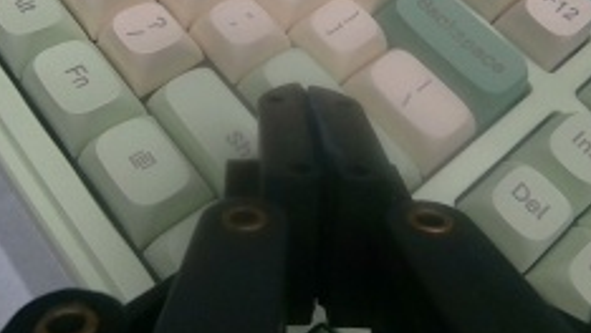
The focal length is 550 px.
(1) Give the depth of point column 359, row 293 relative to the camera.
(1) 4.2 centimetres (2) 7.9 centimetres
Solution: (2)
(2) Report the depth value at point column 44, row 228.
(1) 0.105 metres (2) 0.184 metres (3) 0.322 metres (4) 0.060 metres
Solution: (1)
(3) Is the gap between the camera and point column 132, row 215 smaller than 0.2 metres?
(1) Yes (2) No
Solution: (1)
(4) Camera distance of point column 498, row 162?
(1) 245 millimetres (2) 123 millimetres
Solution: (2)
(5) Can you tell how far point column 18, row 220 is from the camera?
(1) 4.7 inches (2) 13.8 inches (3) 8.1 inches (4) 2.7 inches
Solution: (1)
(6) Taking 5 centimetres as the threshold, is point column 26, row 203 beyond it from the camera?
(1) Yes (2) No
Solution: (1)
